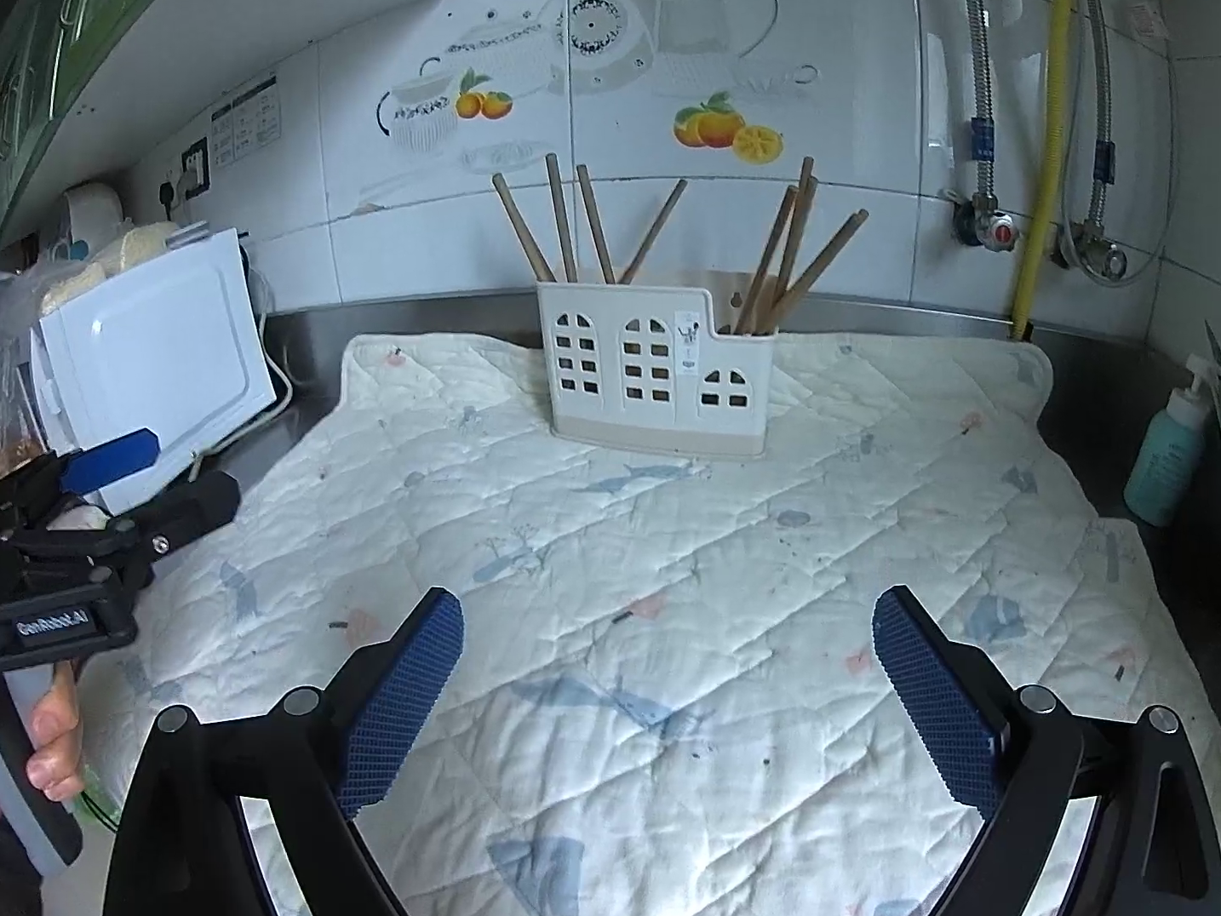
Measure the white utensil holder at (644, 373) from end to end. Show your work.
Physical size ≈ 18.8 cm
Opposite edges: (546, 365), (770, 373)
Size in the image = √((770 − 546)² + (373 − 365)²) = 224 px
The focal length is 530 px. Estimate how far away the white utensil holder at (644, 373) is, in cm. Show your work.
Depth = focal length × physical size / size in the image = 530 × 18.8 / 224 = 44.5 cm
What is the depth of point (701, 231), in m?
0.468
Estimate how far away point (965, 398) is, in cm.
46.2
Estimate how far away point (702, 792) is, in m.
0.193
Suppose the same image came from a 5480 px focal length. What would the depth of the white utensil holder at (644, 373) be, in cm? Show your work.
Depth = focal length × physical size / size in the image = 5480 × 18.8 / 224 = 459.9 cm
